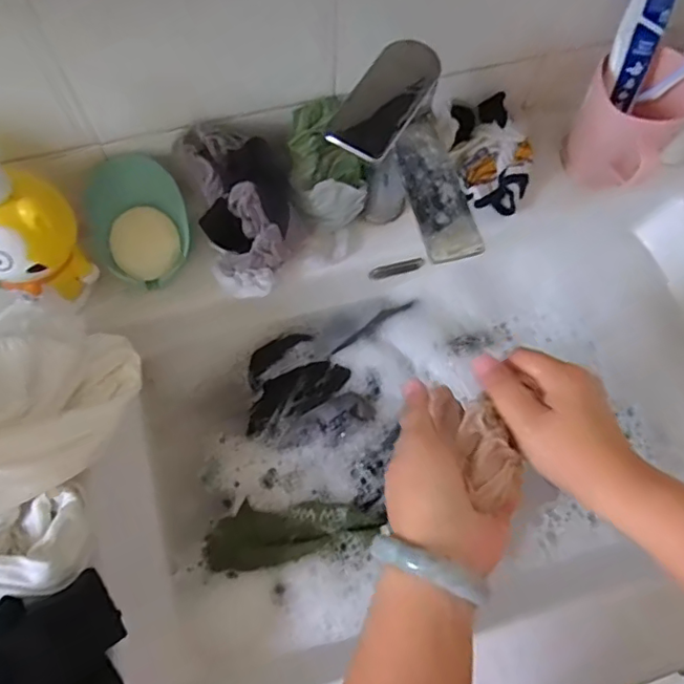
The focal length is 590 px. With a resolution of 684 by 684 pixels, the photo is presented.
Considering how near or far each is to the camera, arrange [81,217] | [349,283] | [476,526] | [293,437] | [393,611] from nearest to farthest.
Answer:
[393,611]
[476,526]
[81,217]
[293,437]
[349,283]

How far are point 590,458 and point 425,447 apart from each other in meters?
0.098

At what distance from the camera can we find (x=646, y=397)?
0.577m

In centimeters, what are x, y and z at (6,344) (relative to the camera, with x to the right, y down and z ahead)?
(-22.7, 0.2, 40.1)

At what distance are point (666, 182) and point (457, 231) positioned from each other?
1.058 feet

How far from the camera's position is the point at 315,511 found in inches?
20.49

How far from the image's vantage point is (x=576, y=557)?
52.6 cm

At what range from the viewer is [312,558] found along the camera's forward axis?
503 millimetres

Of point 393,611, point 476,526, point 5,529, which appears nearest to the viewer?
point 393,611

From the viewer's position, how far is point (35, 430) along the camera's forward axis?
0.412 metres

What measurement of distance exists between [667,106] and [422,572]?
0.481 m

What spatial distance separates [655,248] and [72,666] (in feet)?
2.095

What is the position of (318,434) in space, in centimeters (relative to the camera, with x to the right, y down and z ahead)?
(-2.2, 8.6, 54.6)

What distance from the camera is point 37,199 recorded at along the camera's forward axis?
42.1cm

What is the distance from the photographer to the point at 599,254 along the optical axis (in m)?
0.621

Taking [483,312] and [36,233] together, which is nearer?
[36,233]

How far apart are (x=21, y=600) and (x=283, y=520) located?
0.205 meters

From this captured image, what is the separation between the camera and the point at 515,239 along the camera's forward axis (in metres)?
0.613

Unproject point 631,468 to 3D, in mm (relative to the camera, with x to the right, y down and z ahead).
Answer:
(169, 74, 346)

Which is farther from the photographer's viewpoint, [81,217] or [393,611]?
[81,217]

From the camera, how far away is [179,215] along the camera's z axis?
0.518 meters

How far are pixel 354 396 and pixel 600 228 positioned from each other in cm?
32.1

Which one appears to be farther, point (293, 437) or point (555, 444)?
point (293, 437)
